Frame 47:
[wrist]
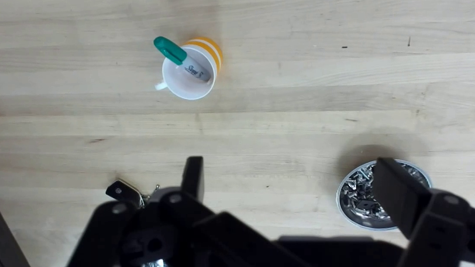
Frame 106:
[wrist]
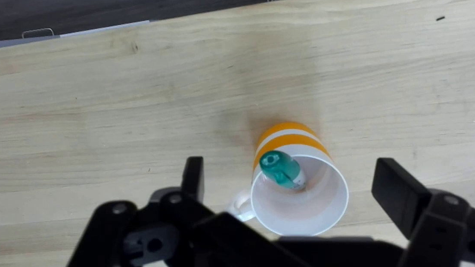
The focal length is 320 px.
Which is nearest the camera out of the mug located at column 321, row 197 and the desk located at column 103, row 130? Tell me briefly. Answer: The mug, I think.
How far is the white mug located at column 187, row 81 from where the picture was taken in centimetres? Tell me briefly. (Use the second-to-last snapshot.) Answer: It's 47.7 cm away.
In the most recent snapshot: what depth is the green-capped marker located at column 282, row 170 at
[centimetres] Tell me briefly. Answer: About 18.9 cm.
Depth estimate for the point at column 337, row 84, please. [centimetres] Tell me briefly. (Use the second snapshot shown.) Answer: The point at column 337, row 84 sits about 28.9 cm away.
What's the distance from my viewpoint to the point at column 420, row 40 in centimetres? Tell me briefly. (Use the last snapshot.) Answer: That's 27.2 cm.
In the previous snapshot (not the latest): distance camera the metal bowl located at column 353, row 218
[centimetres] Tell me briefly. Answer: Approximately 56.3 cm.
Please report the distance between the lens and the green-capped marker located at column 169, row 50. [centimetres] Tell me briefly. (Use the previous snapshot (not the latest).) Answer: Approximately 37.8 cm.
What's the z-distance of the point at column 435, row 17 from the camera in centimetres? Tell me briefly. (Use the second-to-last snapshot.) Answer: Around 43.1 cm.
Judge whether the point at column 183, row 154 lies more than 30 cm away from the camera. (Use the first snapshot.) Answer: Yep.
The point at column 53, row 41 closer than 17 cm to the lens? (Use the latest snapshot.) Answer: Nope.
